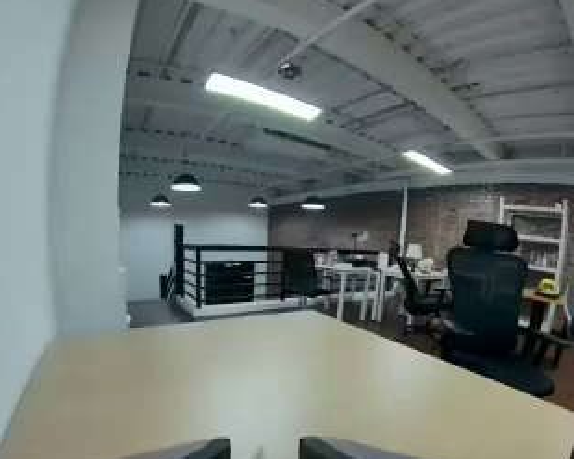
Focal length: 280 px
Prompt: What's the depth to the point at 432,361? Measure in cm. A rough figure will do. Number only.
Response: 70

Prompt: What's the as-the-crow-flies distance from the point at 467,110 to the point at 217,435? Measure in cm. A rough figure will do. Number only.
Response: 393

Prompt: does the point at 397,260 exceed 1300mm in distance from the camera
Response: yes

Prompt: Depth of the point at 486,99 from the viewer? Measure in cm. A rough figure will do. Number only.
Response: 284

